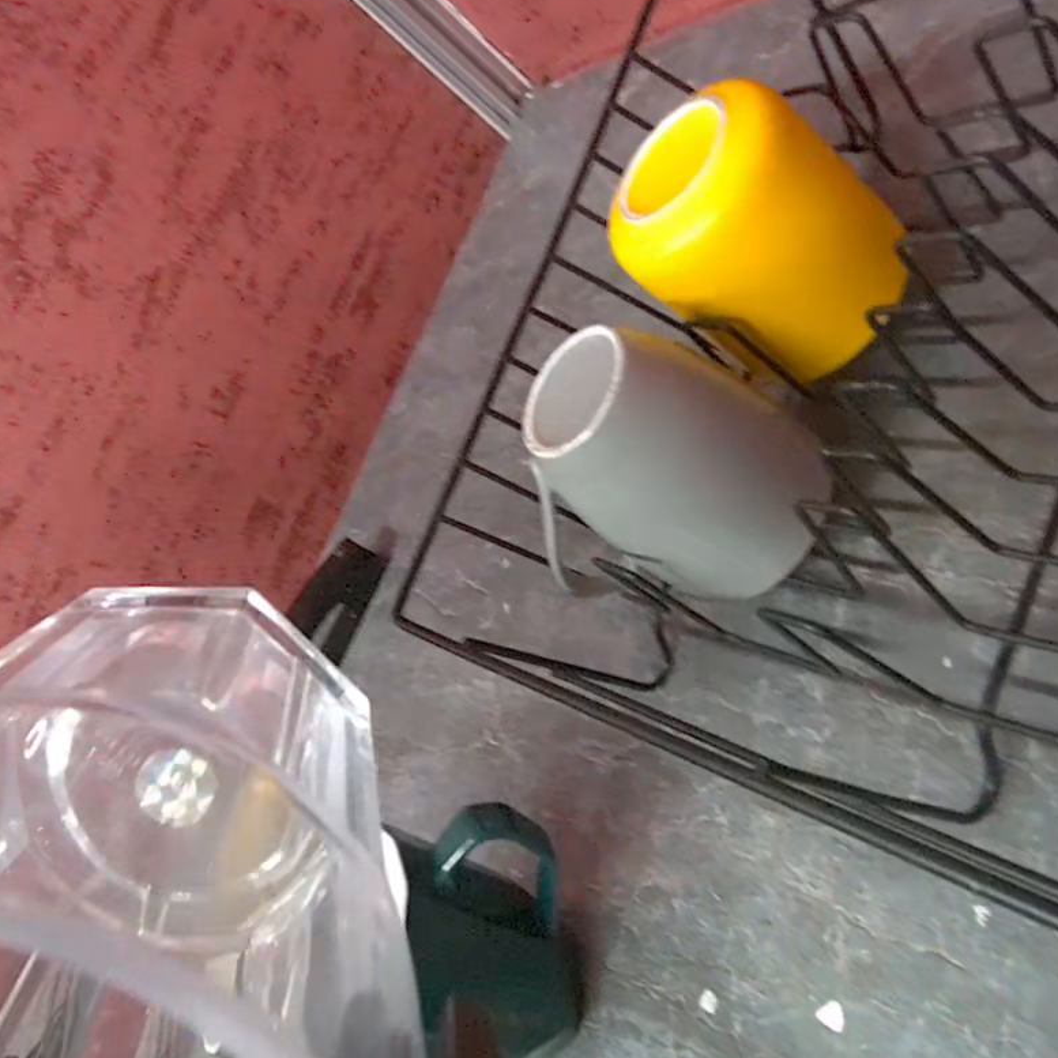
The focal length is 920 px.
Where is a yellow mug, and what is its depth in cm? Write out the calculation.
Position in the image: (752, 230)
Endpoints: (652, 132), (865, 346)
Span in the image = sqrt((865 - 652)^2 + (346 - 132)^2) = 302 px
Actual span ≈ 11.8 cm
Distance from the camera = focal length * actual span / span in the image = 920 * 11.8 / 302 = 35.9 cm
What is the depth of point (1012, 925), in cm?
28.3
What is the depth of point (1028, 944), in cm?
27.8
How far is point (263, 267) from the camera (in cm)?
76.7
